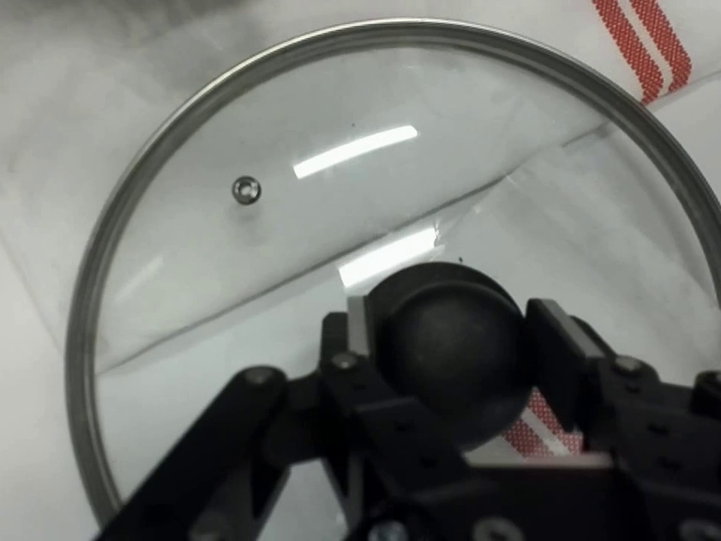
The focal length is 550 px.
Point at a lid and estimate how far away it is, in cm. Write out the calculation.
Location: (410, 141)
Edge pixels: (72, 304), (697, 171)
Size in the image = √((697 - 72)² + (304 - 171)²) = 639 px
Real size ≈ 24.3 cm
Distance from the camera = focal length × real size / size in the image = 550 × 24.3 / 639 = 20.9 cm
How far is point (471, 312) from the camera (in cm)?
16.0
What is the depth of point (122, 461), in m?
0.207
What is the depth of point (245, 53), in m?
0.222
